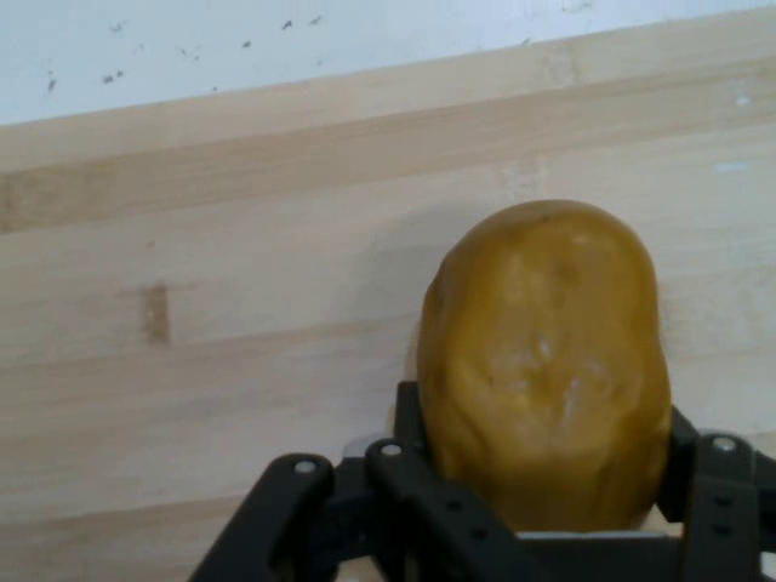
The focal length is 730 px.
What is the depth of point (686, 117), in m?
0.242
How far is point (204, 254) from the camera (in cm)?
24.3
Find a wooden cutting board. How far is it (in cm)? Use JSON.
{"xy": [220, 260], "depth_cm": 24.1}
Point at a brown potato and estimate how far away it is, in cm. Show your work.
Location: (546, 394)
Edges: (418, 376), (664, 358)
Span in pixels = sqrt((664 - 418)^2 + (376 - 358)^2) = 247 px
True span: about 5.0 cm
Distance from the camera = focal length * true span / span in pixels = 730 * 5.0 / 247 = 14.8 cm
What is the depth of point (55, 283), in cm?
24.4
